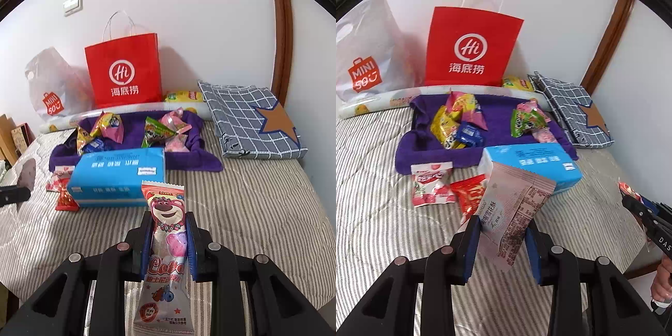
### What depth does the camera see the grey checked bag at 253,121 at?
A) 0.113 m
B) 0.062 m
C) 0.382 m
D) 0.208 m
C

### Find the depth of point 301,183.
A) 0.266 m
B) 0.382 m
A

### Tell me which of the pink bear-print Lotso packet at 167,233 and point 215,193 is more distant from the lens.
A) point 215,193
B) the pink bear-print Lotso packet at 167,233
A

### What's the distance to point 161,133 from the camera position?
A) 0.108 m
B) 0.566 m
C) 0.187 m
D) 0.325 m
D

### i need the depth for point 66,195
A) 0.527 m
B) 0.242 m
B

### Of point 240,199 and point 152,110, which is a longer way from the camera?
A) point 240,199
B) point 152,110
B

### Distance of point 285,86 from the lens?
A) 0.226 m
B) 1.661 m
C) 0.855 m
D) 0.440 m
D

